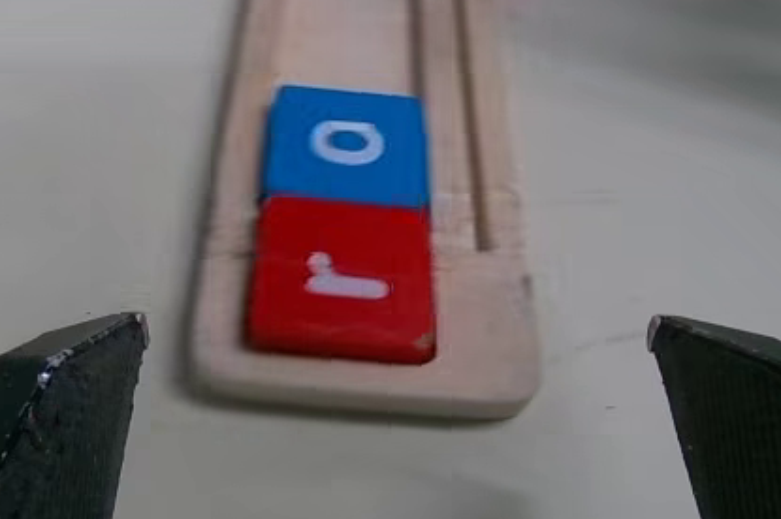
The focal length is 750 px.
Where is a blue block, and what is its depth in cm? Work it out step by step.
Pixel: (354, 147)
Opposite edges: (270, 140), (426, 152)
Size in pixels = √((426 - 270)² + (152 - 140)²) = 156 px
Actual size ≈ 3.3 cm
Depth = focal length × actual size / size in pixels = 750 × 3.3 / 156 = 15.9 cm
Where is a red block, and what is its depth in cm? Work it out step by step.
Pixel: (341, 275)
Opposite edges: (254, 271), (432, 288)
Size in pixels = √((432 - 254)² + (288 - 271)²) = 179 px
Actual size ≈ 3.2 cm
Depth = focal length × actual size / size in pixels = 750 × 3.2 / 179 = 13.4 cm
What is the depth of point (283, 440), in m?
0.132
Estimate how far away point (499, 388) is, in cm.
13.2
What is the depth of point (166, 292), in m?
0.151
